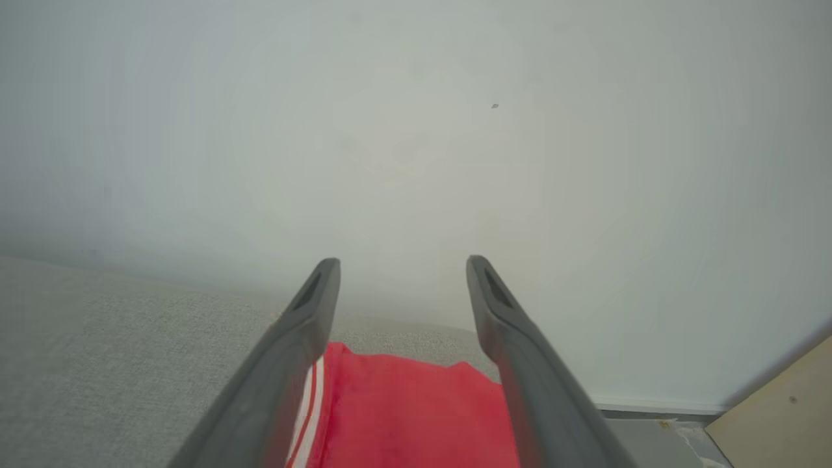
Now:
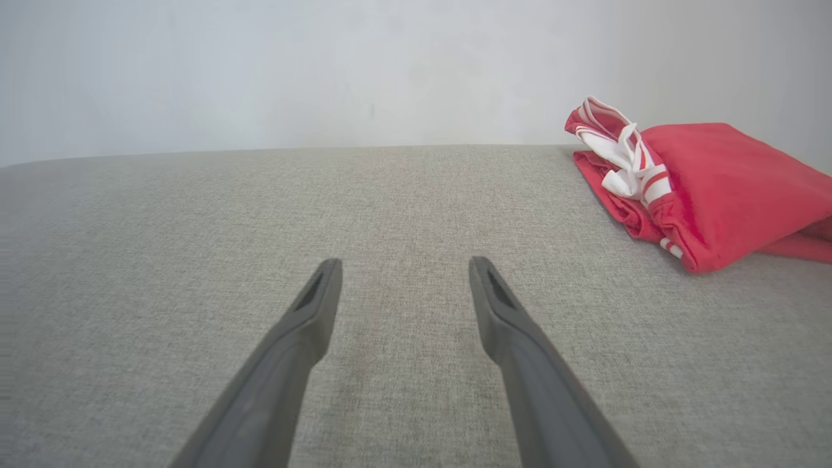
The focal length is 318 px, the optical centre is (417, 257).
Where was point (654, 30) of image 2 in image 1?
[469, 209]
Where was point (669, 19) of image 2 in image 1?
[486, 202]
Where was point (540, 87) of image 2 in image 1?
[347, 232]
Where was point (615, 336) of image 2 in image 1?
out of view
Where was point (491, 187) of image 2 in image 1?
out of view
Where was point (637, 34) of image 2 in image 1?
[452, 208]
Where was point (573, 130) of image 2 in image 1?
hidden
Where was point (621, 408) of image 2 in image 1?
out of view
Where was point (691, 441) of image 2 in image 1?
out of view
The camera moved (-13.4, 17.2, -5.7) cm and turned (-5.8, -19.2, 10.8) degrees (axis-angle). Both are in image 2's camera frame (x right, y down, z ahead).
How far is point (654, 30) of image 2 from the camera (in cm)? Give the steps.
Match in image 1: (469, 209)
Lens distortion: too large to triangulate
Depth by eye ~ 38.8 cm
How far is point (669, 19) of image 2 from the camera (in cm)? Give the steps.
Match in image 1: (486, 202)
Lens distortion: too large to triangulate
Depth by eye ~ 37.9 cm
